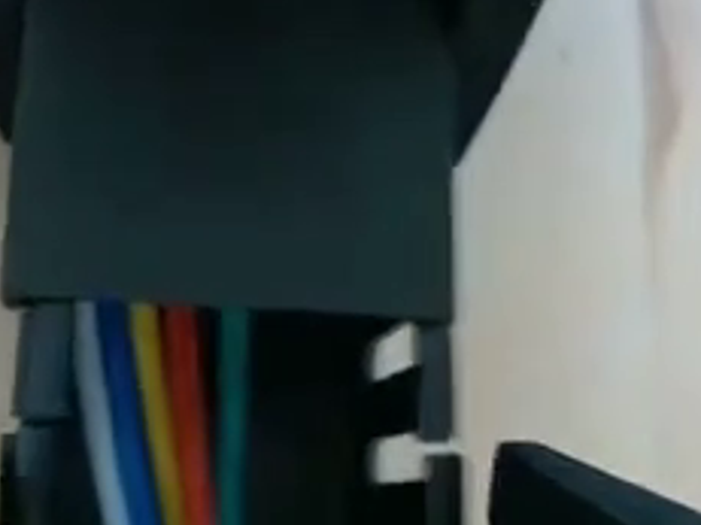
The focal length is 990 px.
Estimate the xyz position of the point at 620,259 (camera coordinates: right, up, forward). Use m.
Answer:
(0.046, 0.000, 0.189)

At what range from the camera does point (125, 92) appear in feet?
0.365

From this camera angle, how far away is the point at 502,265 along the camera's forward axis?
0.180 metres

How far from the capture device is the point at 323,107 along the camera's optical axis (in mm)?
117

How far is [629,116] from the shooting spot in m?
0.196

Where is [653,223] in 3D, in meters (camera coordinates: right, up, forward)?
(0.052, 0.007, 0.193)

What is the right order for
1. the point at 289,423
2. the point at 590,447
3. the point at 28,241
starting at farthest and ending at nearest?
1. the point at 590,447
2. the point at 289,423
3. the point at 28,241

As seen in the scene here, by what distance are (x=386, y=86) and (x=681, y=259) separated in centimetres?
9.4

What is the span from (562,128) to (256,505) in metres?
0.099

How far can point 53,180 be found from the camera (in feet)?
0.349

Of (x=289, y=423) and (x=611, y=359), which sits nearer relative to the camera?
(x=289, y=423)

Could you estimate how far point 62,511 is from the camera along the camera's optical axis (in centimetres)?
11.1

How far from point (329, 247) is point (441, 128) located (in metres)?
0.020

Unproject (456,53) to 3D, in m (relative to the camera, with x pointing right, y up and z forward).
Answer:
(0.012, 0.024, 0.122)

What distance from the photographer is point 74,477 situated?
0.361ft

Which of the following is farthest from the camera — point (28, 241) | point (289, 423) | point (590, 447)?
point (590, 447)

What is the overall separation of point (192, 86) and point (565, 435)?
0.319 ft

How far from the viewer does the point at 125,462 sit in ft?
0.367

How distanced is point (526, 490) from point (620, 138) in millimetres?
110

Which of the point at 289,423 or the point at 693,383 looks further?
the point at 693,383

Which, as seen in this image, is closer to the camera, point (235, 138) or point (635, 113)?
point (235, 138)

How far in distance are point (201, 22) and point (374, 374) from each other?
48mm

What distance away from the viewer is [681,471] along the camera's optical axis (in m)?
0.183
